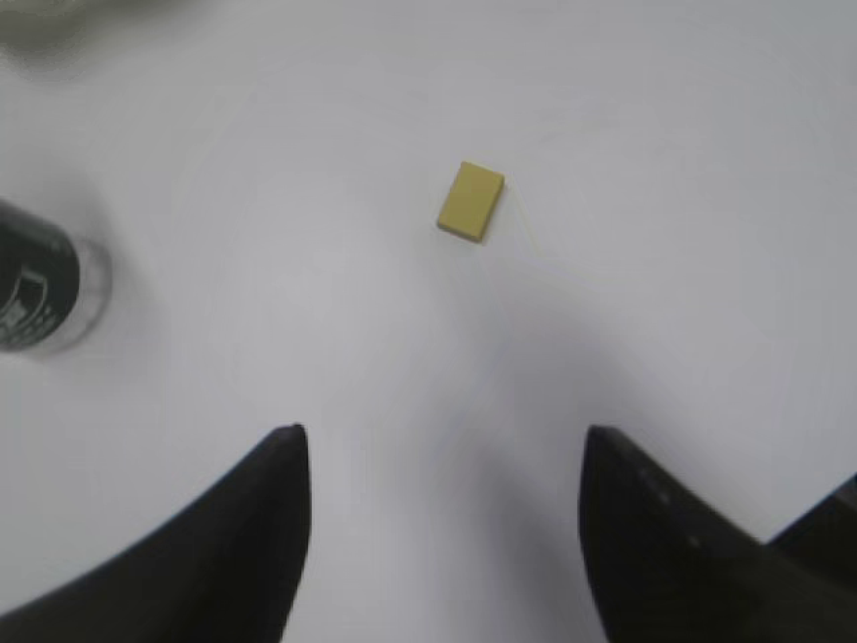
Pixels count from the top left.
### How much left-right adjustment before the fingers are lined up with the bottle in cm?
15 left

### The eraser, relative to the gripper: left side or right side?
right

### Along the approach direction, how far is the eraser past the fingertips in cm?
19

